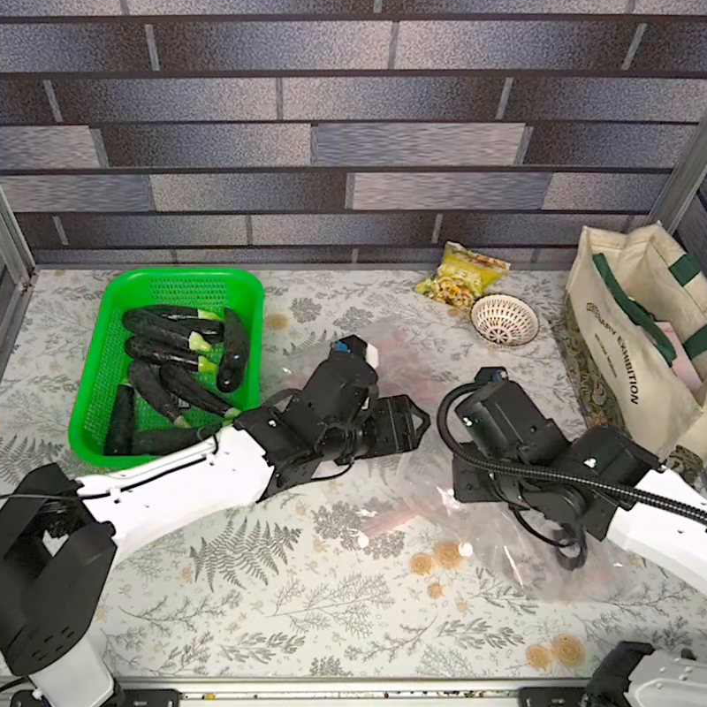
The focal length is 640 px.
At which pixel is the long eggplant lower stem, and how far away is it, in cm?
(155, 353), 105.6 cm
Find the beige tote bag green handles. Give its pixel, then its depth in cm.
(673, 361), 82.5 cm
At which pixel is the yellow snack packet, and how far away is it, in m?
(462, 276), 1.162 m
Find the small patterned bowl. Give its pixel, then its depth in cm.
(502, 317), 113.3 cm
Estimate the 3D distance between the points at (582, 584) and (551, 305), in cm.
52.1
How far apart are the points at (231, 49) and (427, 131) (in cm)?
34.3
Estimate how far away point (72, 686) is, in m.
0.589
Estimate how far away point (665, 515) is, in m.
0.493
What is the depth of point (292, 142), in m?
1.076
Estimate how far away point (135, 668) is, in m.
0.798
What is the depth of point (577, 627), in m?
0.831
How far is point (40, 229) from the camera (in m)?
1.203
